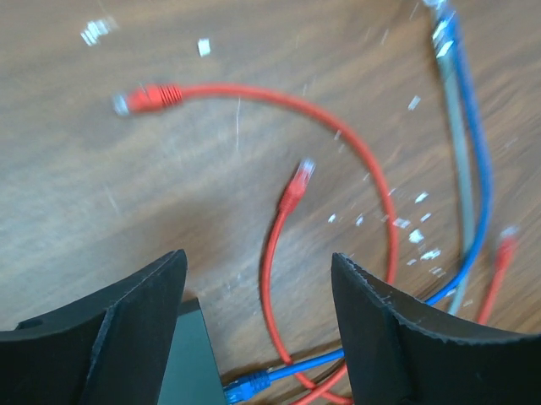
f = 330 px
Find out if the spot at (237,132) is farther than 10 cm from the camera
Yes
Find out if the spot at (338,305) is farther than 5.7 cm from the camera
Yes
Find out if the spot at (496,66) is farther than 10 cm from the camera
Yes
Find out if the spot at (62,223) is farther than 10 cm from the camera
Yes
Find out if the spot at (445,179) is farther than 15 cm from the camera
Yes
Find out if the spot at (190,173) is farther than 10 cm from the camera
Yes
Report the depth value at the spot at (191,367). (in centimetres) Round it. Tell me briefly.
About 21 cm.
